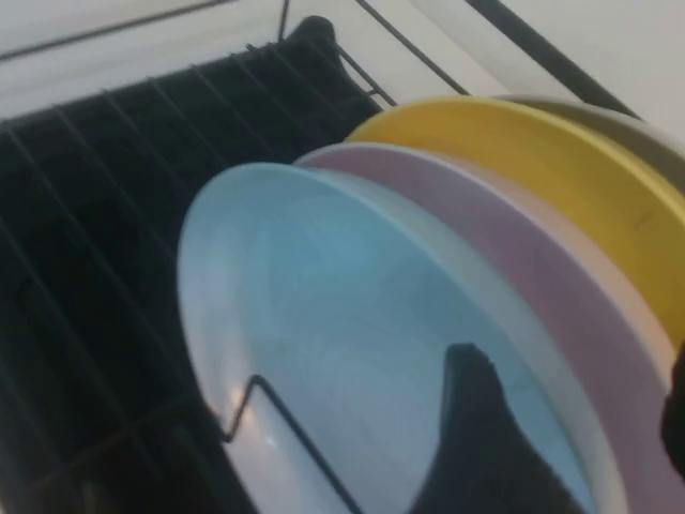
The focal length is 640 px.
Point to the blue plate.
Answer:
(322, 322)

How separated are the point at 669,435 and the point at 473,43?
0.351m

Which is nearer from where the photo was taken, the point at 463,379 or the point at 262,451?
the point at 463,379

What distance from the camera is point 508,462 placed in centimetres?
7.5

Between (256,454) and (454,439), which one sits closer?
(454,439)

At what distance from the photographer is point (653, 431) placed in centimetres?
13.9

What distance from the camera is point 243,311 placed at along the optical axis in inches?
9.47

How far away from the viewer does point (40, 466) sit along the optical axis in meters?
0.272

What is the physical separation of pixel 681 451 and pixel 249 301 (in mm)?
154

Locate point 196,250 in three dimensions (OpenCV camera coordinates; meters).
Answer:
(-0.049, -0.005, 0.229)

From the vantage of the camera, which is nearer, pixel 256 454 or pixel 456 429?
pixel 456 429

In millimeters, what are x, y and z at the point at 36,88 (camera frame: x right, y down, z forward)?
(-184, -109, 404)

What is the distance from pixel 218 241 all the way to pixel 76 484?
0.419ft

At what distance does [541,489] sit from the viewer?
6.9 centimetres

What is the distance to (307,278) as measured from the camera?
0.687ft

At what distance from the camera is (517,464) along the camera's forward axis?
0.074m

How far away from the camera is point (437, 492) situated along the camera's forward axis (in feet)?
0.227

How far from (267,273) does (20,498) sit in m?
0.143
